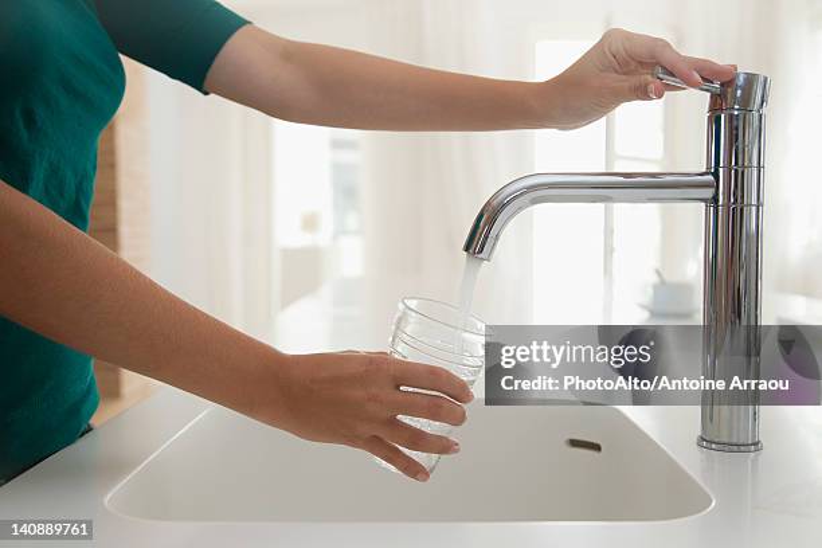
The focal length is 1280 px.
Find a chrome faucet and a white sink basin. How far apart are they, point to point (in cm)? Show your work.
Chrome faucet: at (721, 242), depth ≈ 100.6 cm
White sink basin: at (455, 488), depth ≈ 117.7 cm
Gap in the image plane ≈ 29.9 cm
Depth gap = 117.7 − 100.6 = 17.1 cm
Total distance = √(gap in the image plane² + depth gap²) = √(29.9² + 17.1²) = 34.4 cm
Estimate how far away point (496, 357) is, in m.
1.514
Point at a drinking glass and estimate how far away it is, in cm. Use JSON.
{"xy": [437, 349], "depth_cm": 91.9}
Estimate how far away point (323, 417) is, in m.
0.817
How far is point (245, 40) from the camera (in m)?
1.204
